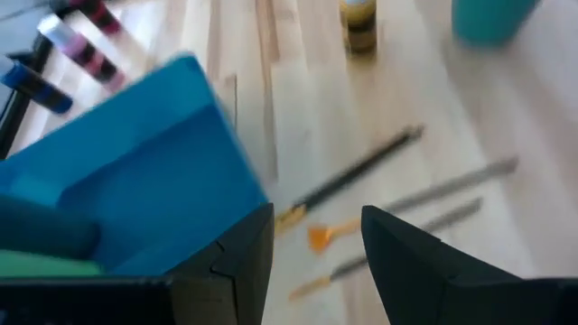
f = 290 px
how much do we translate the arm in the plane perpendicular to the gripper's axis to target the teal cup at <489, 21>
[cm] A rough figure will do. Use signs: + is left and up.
(-16, 9)
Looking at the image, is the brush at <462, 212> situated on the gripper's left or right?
right
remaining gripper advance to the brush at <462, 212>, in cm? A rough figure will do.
10
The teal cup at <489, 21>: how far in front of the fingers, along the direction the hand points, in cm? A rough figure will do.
19
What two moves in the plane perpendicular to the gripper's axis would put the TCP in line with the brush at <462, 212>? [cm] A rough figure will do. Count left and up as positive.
(-12, -6)
